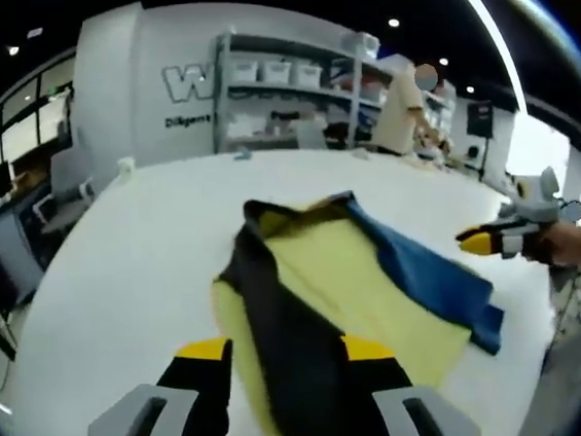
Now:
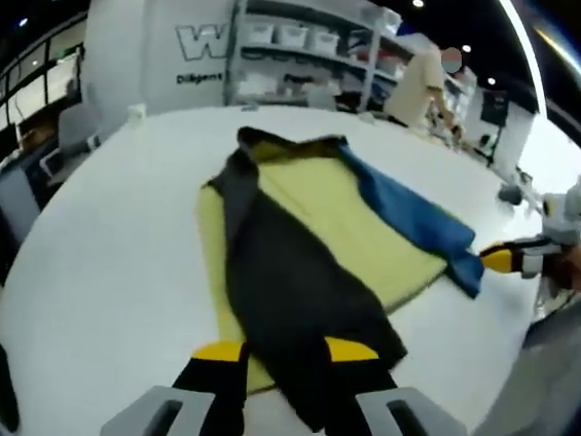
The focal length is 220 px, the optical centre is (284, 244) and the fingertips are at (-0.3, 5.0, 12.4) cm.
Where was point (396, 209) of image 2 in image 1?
[419, 279]
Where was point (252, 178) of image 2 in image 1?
[269, 267]
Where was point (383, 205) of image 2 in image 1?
[406, 278]
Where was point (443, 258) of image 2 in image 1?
[469, 326]
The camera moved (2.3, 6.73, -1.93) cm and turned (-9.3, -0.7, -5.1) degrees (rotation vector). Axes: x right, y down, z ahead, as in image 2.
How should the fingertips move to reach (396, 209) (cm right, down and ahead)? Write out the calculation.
Match in image 1: (419, 279)
Lens distortion: too large to triangulate
Estimated depth ≈ 27.0 cm
Right of the camera ≈ 15.2 cm
Down from the camera ≈ -4.8 cm
Offset = (right, down, depth) − fingertips = (15.2, -4.8, 27.0) − (-0.3, 5.0, 12.4) = (15.5, -9.8, 14.6) cm
If I closed now, would that point be between the fingertips? no
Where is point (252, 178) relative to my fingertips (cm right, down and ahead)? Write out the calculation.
Match in image 1: (269, 267)
Lens distortion: small
With the camera's turn undone = (269, 267) rotated by (9.3, 0.7, 5.1) degrees = (271, 230)
Parallax in y = 230 − 178 = 52 px
Pixels from centre = 230 − 244 = -14 px
Depth = (focal length × move down − pixels from centre × move ahead) / parallax = (220 × 6.73 − (-14) × (-1.93)) / 52 = (1480.6 − 27.02) / 52 = 1453.58 / 52 = 28.0 cm
Right of the camera ≈ -4.3 cm
Down from the camera ≈ -8.7 cm
Offset = (right, down, depth) − fingertips = (-4.3, -8.7, 28.0) − (-0.3, 5.0, 12.4) = (-4.0, -13.7, 15.6) cm
If I closed now, would that point be between the fingertips? no
